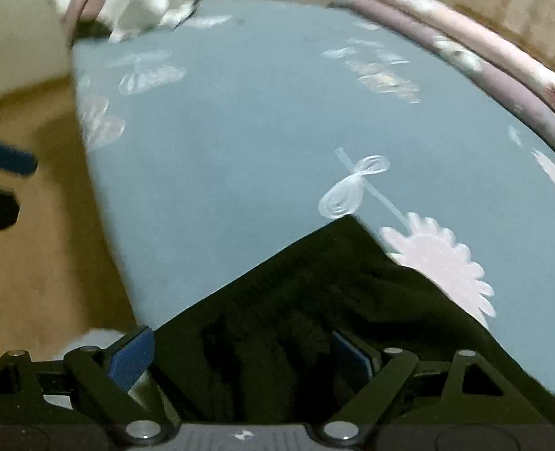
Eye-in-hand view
Compute the depth of the black garment at (313, 327) in camera coordinates. Answer in centimeters.
23.9 cm

Tell me how much more distant the spot at pixel (317, 112) is than the spot at pixel (436, 322). Answer in centimeters.
23.5 cm

Which is at a greater distance from the camera, the spot at pixel (56, 169) or the spot at pixel (31, 221)?
The spot at pixel (56, 169)

Looking at this photo, what's the depth of the spot at pixel (136, 234) (centimeters)?
27.8 cm

Which object, the spot at pixel (206, 363) or the spot at pixel (273, 174), has more distance to the camera?
The spot at pixel (273, 174)

What's the as-the-crow-flies distance from the spot at pixel (56, 169) to the black garment at (313, 327) (centimeters)?
118.3 cm

